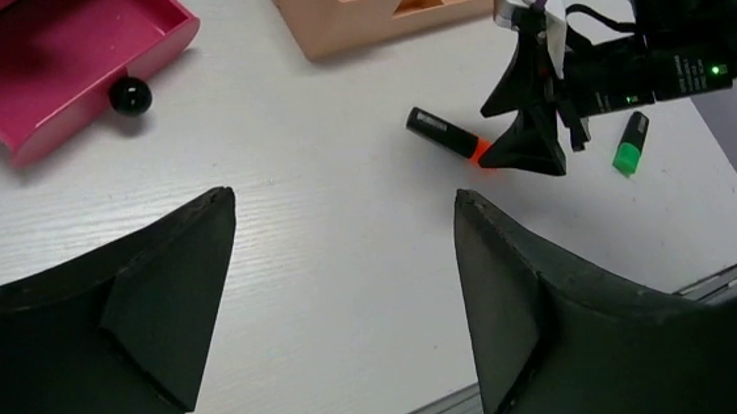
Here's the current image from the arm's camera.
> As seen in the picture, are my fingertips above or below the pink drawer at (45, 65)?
Below.
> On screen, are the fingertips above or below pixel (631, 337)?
Above.
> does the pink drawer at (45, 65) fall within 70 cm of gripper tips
Yes.
